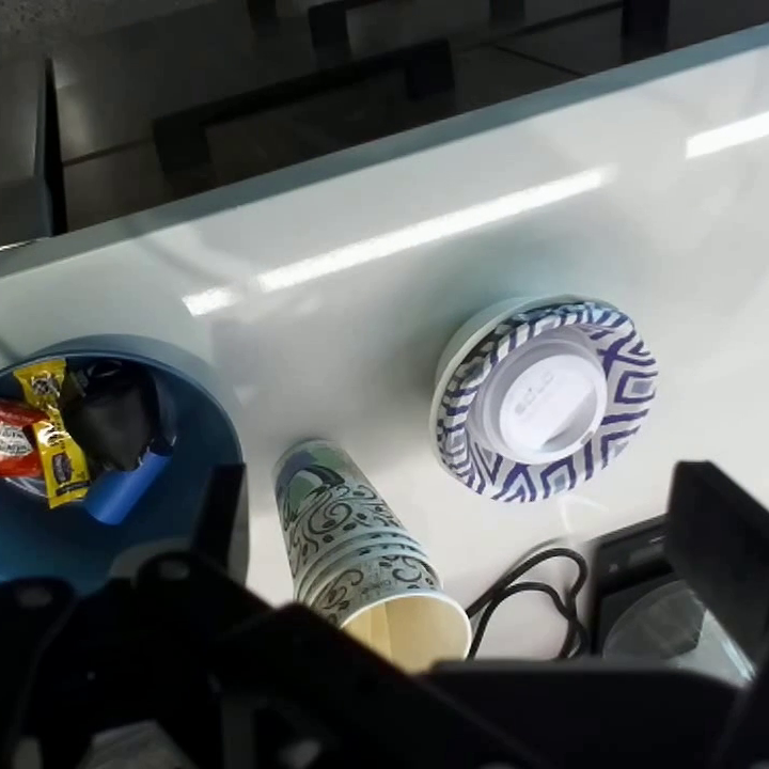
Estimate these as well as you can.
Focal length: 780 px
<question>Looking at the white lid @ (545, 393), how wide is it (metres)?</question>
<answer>Close to 0.090 m.</answer>
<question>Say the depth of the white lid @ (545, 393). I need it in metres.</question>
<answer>That's 0.501 m.</answer>
